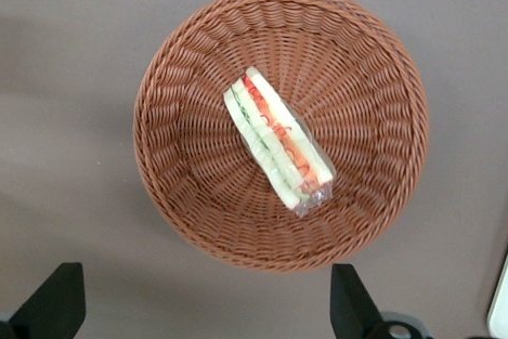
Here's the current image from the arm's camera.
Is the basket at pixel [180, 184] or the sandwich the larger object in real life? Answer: the basket
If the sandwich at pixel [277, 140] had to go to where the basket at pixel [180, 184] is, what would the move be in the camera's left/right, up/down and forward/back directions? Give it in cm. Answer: left by 10.0 centimeters / down by 5.0 centimeters / forward by 8.5 centimeters
